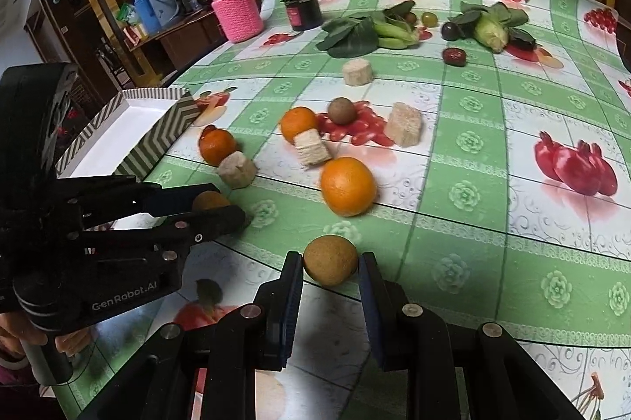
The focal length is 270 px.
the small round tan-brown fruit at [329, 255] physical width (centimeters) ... 2.3
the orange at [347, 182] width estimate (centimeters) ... 3.1
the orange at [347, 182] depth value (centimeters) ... 14.5
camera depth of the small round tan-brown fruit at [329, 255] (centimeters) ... 11.3
